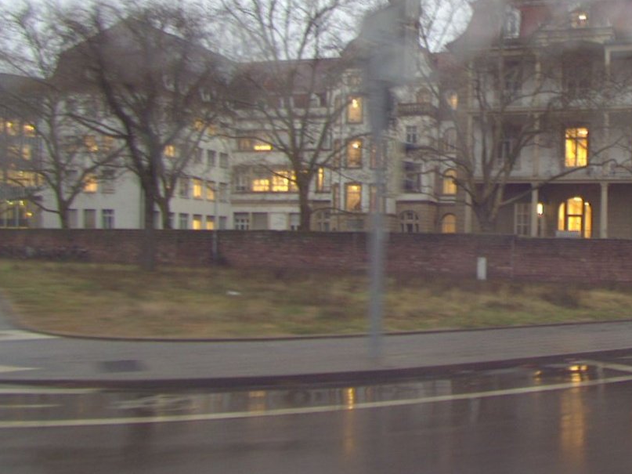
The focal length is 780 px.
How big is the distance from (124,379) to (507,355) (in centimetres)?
544

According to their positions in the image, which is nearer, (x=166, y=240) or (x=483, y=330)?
(x=483, y=330)

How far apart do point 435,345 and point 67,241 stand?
4940cm

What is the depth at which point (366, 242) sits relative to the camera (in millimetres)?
43264

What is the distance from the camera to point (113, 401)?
8669mm

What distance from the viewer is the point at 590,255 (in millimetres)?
37348

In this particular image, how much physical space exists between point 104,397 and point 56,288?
442 inches

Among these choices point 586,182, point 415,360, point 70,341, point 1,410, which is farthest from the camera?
point 586,182

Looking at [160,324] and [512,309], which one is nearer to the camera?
[160,324]

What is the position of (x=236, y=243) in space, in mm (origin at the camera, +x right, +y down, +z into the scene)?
(-4589, 402, 48143)

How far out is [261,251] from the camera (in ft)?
154

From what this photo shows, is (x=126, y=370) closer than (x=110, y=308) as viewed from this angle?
Yes

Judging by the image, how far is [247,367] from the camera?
10.3m

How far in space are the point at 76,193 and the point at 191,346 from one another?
68.0 metres

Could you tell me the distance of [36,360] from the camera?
11020 millimetres

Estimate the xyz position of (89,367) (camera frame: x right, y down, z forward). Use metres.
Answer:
(-2.79, 1.59, 10.45)

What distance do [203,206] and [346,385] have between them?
246 ft

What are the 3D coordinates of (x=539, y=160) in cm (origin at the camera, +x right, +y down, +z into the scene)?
(1513, -505, 5114)

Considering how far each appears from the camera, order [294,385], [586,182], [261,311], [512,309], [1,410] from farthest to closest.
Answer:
[586,182] → [512,309] → [261,311] → [294,385] → [1,410]

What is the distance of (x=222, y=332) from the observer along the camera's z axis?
13.1 m

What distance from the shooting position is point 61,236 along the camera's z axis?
58455 mm

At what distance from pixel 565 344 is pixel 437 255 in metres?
28.6

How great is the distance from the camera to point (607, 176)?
46.4 meters
